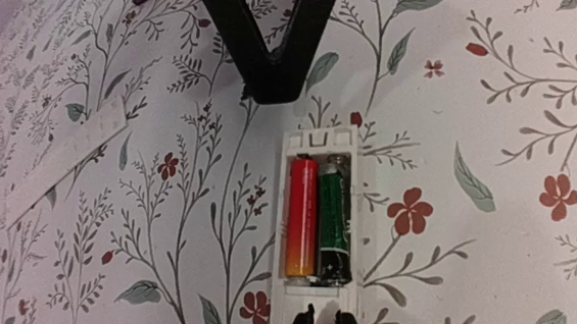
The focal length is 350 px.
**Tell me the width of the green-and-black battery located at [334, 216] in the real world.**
About 1.0 centimetres

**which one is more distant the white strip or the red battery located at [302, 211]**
The white strip

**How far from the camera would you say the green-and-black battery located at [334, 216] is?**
About 11.5 centimetres

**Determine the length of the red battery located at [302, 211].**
About 4.2 centimetres

